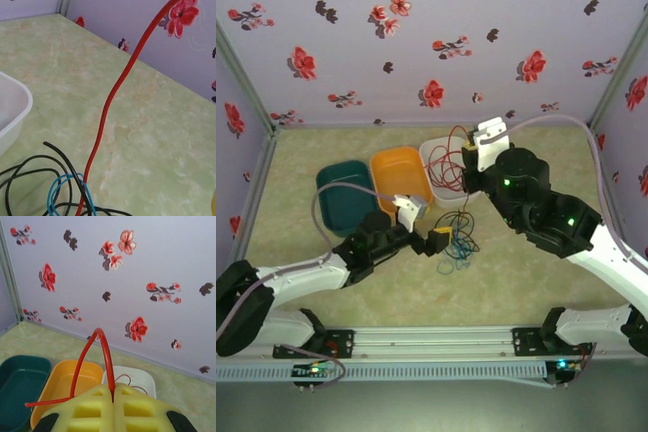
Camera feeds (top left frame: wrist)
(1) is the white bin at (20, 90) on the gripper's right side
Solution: no
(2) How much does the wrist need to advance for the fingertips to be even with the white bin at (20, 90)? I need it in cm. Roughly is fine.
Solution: Around 22 cm forward.
